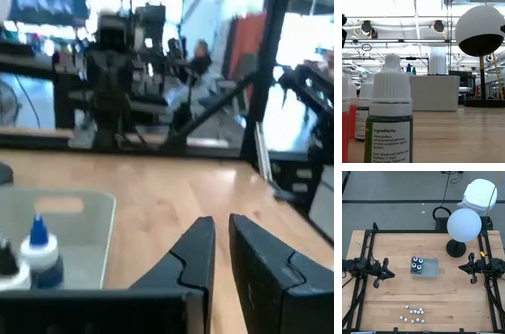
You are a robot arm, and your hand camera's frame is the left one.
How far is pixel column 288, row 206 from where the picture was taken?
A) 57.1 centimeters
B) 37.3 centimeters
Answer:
A
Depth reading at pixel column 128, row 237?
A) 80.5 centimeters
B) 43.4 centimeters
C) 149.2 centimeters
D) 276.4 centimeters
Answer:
B
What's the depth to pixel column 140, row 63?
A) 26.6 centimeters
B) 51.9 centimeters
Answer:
B
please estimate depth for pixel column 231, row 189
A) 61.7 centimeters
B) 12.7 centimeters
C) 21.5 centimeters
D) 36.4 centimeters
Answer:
A
